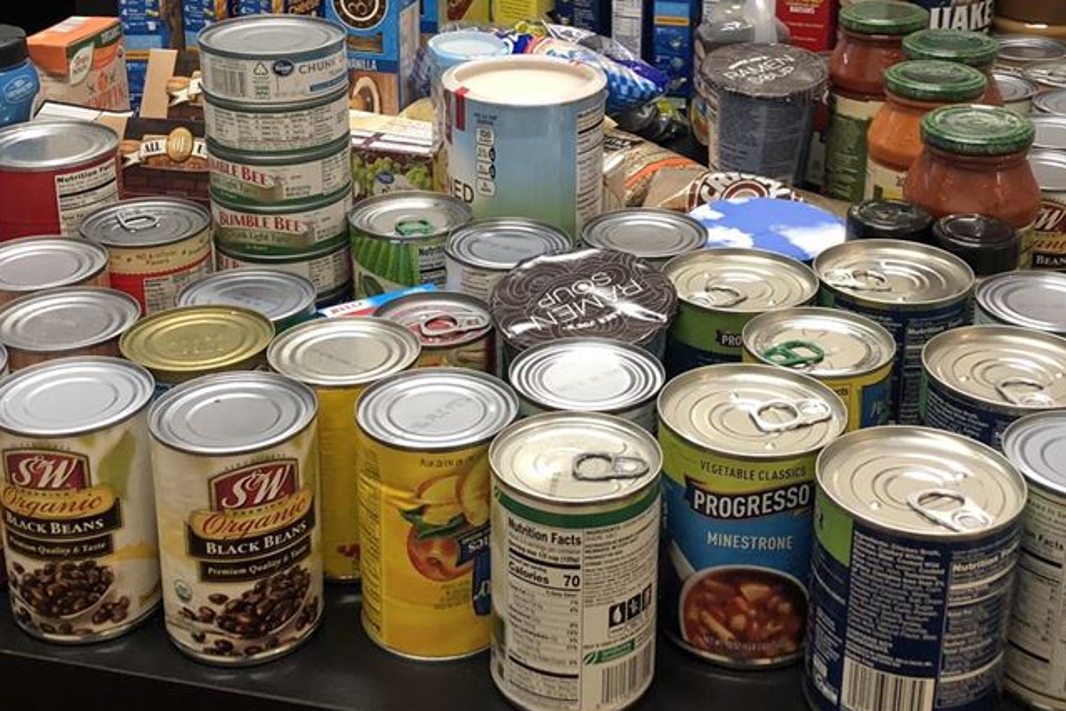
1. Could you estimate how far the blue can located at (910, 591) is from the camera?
817 mm.
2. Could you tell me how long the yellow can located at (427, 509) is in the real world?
117 mm.
